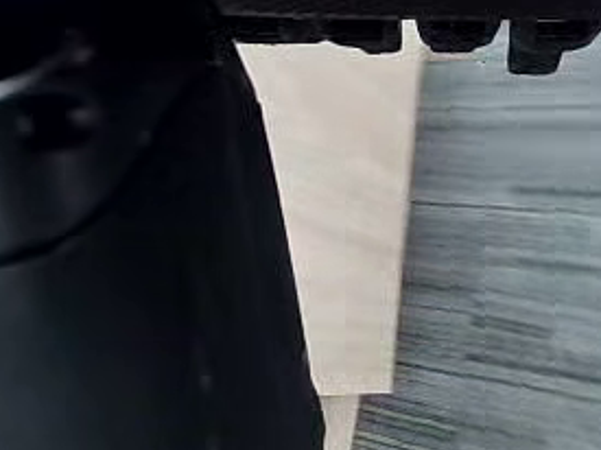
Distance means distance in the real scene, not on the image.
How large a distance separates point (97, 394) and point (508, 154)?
71.2 centimetres

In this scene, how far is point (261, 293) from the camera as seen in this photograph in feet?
0.22

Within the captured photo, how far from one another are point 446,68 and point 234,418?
77.2cm

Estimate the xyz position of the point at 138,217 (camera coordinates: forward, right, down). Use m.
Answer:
(0.053, -0.013, -0.001)

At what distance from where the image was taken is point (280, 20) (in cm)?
9.0

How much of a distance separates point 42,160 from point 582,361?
0.66 meters

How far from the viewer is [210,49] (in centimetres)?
6.3

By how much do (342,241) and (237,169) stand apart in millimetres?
626

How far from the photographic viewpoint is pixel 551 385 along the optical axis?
2.099ft

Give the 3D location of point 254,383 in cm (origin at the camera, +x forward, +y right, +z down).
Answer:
(6.6, -0.4, 1.6)

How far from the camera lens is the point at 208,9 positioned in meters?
0.07

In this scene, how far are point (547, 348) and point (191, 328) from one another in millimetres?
654

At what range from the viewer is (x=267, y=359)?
0.07 m

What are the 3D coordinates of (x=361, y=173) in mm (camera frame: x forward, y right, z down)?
(709, 66, -54)

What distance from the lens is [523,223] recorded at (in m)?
0.69

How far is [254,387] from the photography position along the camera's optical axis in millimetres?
66

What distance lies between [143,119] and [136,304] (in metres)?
0.01

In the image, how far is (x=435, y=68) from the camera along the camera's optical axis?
31.19 inches
